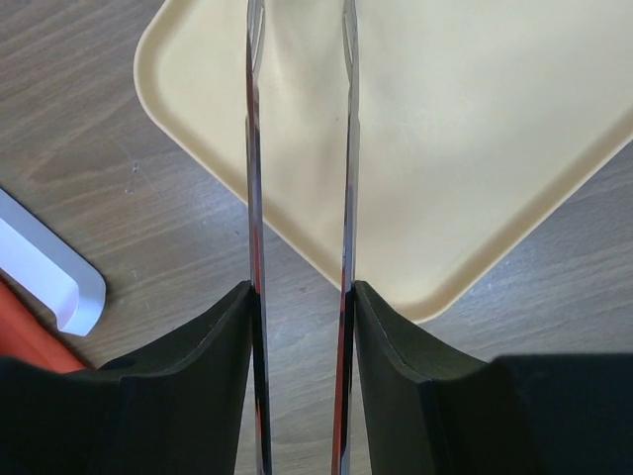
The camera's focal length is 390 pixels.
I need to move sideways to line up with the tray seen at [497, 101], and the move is 0.101 m right.
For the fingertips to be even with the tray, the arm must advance 0.104 m.
